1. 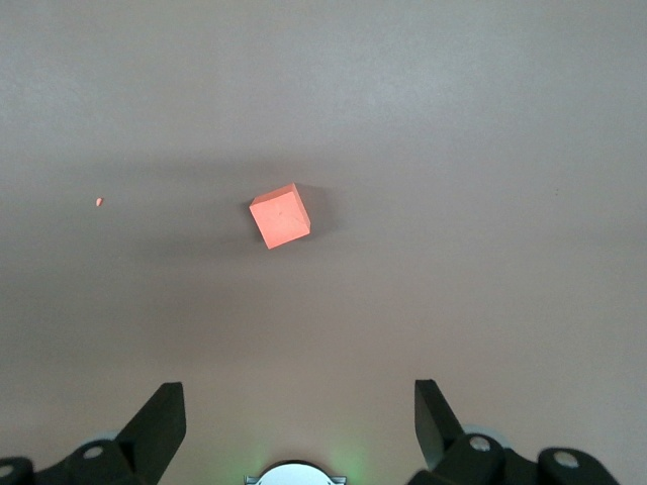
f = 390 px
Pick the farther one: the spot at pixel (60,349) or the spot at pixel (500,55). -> the spot at pixel (60,349)
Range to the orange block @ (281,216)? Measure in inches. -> approximately 19.9 inches
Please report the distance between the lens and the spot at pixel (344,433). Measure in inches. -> approximately 27.0 inches
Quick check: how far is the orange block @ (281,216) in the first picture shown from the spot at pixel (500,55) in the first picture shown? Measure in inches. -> approximately 13.8 inches
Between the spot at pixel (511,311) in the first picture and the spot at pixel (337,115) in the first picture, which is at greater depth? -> the spot at pixel (511,311) in the first picture
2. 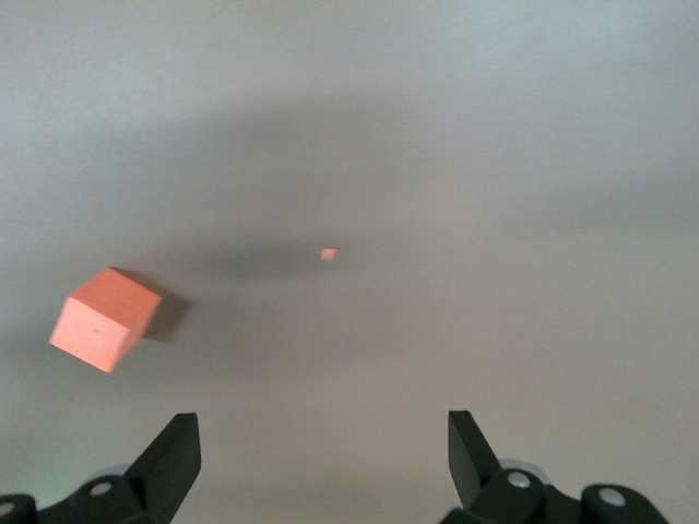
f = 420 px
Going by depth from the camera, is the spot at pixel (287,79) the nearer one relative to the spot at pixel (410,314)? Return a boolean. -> true
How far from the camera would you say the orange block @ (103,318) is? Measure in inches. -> approximately 15.3 inches
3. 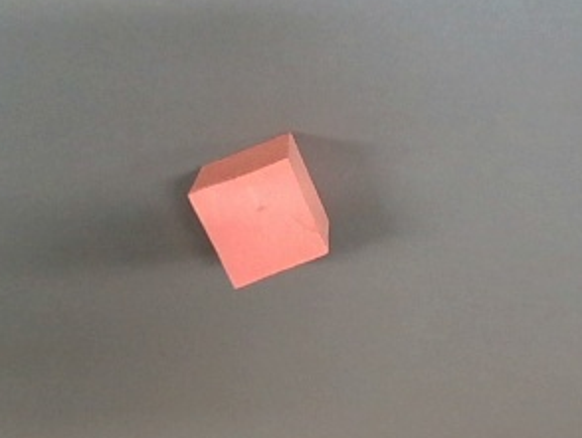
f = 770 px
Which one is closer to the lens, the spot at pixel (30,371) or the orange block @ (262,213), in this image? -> the orange block @ (262,213)
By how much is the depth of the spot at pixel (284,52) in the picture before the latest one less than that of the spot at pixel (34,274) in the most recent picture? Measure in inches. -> 7.4 inches
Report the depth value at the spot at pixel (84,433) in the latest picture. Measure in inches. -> approximately 22.0 inches
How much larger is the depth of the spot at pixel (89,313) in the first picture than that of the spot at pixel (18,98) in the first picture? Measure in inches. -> approximately 3.8 inches
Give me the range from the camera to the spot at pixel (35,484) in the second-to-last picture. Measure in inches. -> approximately 23.1 inches
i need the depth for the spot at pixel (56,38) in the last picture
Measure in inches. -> approximately 18.5 inches
